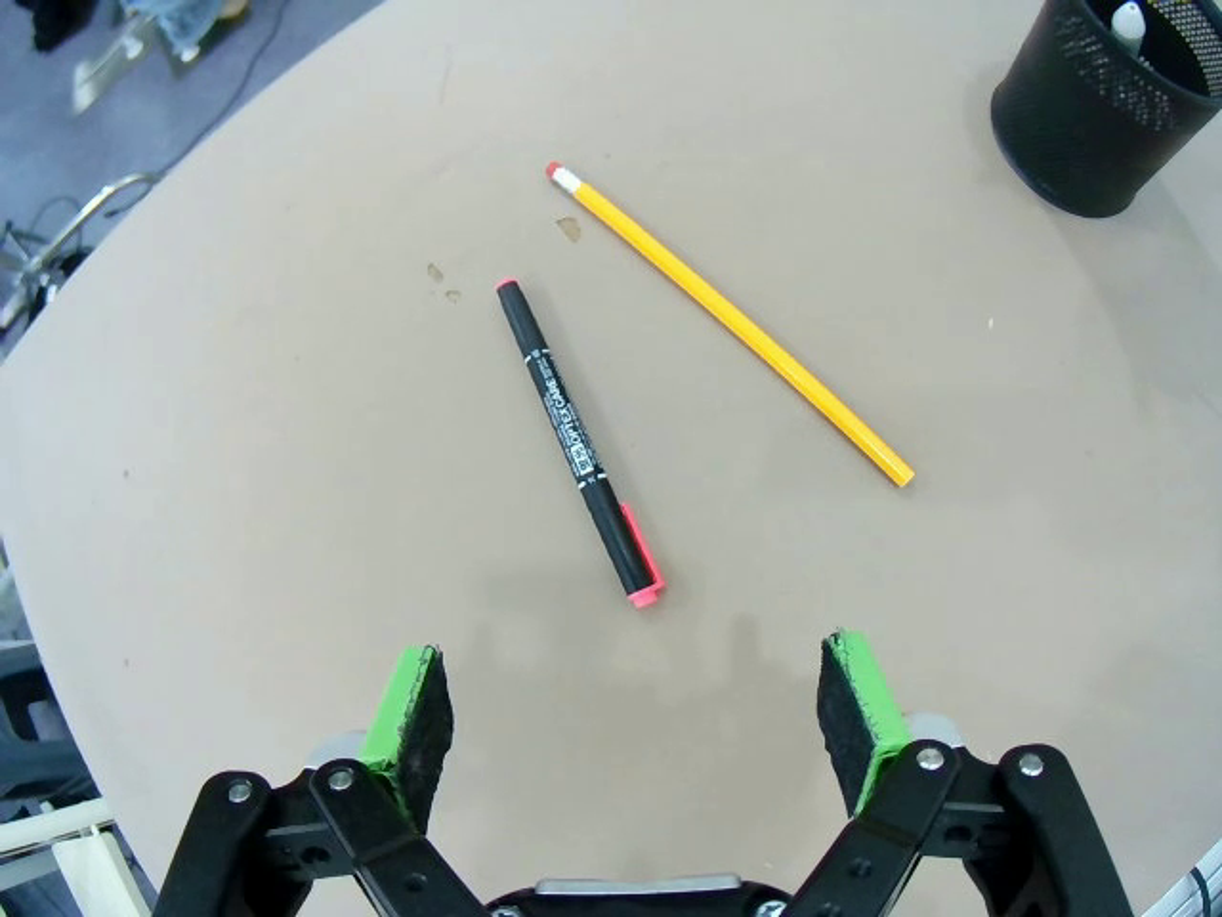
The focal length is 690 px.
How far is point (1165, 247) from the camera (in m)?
0.23
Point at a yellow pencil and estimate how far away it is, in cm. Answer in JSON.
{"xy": [736, 325], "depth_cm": 24.8}
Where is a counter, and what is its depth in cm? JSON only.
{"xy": [289, 480], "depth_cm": 27.5}
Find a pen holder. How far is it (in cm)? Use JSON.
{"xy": [1106, 119], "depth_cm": 17.5}
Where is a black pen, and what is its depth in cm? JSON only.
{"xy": [575, 446], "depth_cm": 24.8}
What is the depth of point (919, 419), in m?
0.24
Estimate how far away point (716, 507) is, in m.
0.25
